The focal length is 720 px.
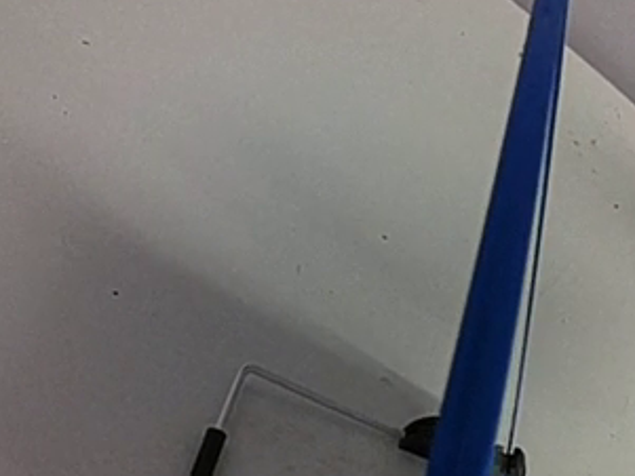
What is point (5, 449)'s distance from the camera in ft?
1.032

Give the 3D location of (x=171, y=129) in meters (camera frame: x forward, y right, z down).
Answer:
(0.471, -0.098, -0.072)

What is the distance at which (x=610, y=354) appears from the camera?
0.487 m

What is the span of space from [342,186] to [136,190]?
143 mm

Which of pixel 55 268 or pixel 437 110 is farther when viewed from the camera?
pixel 437 110

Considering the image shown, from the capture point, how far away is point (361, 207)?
1.602ft

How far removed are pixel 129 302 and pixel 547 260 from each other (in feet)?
1.012

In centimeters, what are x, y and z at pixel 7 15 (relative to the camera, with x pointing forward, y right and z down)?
(48.2, -23.1, -16.3)

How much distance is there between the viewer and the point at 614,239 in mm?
571

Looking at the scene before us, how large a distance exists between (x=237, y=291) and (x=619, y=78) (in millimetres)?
564

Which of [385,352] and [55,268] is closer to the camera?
[55,268]

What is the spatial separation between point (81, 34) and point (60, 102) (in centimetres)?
7.3

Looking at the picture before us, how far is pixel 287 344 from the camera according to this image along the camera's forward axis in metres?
0.404

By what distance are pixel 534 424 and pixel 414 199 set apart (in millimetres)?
181

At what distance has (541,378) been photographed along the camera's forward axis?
451 millimetres

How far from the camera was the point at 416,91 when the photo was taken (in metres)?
0.590

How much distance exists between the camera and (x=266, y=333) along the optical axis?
40.3 cm

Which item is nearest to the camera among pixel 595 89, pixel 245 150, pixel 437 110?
pixel 245 150

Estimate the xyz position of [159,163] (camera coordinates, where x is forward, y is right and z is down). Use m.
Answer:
(0.451, -0.101, -0.048)

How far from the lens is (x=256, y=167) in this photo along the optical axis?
0.477m

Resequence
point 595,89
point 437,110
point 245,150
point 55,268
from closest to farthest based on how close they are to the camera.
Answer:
point 55,268 < point 245,150 < point 437,110 < point 595,89

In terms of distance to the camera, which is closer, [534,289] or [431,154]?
[534,289]

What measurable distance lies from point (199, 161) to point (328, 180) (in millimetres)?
90
